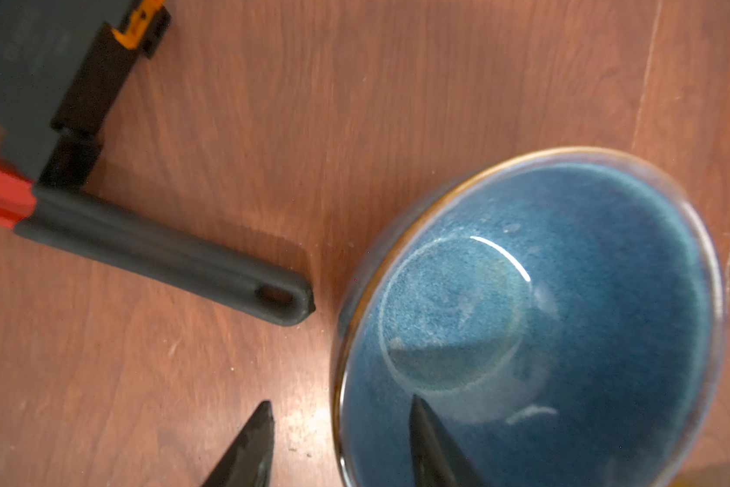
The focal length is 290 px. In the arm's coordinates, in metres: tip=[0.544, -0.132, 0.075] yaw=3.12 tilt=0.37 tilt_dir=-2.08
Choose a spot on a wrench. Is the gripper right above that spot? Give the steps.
Wrench: pixel (160, 254)
Spot straight below the gripper: (341, 416)
Gap right in the picture: about -0.063 m
Gap up in the picture: about 0.045 m
Picture right, in the arm's axes = (cos(yaw), sin(yaw)) = (cos(3.12), sin(3.12)) = (-1.000, 0.022)
Picture up, in the arm's axes = (-sin(yaw), cos(yaw)) = (-0.022, -1.000)
Move = gap right * picture right + gap up * picture up = -0.063 * (-1.000, 0.022) + 0.045 * (-0.022, -1.000) = (0.062, -0.046) m
Goal = tip + move = (0.544, -0.132) + (0.062, -0.046) = (0.606, -0.178) m
Length of the move = sqrt(0.062^2 + (-0.046)^2) = 0.077 m
Lined up (within 0.02 m)? 0.077 >= 0.02, so no
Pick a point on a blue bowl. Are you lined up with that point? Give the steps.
Blue bowl: pixel (544, 313)
Spot straight below the gripper: (341, 416)
Gap right in the picture: about 0.105 m
Gap up in the picture: about 0.013 m
Picture right, in the arm's axes = (cos(yaw), sin(yaw)) = (cos(3.12), sin(3.12)) = (-1.000, 0.022)
Picture up, in the arm's axes = (-sin(yaw), cos(yaw)) = (-0.022, -1.000)
Move = gap right * picture right + gap up * picture up = 0.105 * (-1.000, 0.022) + 0.013 * (-0.022, -1.000) = (-0.105, -0.011) m
Goal = tip + move = (0.544, -0.132) + (-0.105, -0.011) = (0.439, -0.143) m
Length of the move = sqrt((-0.105)^2 + (-0.011)^2) = 0.106 m
Lined up (within 0.02 m)? 0.106 >= 0.02, so no
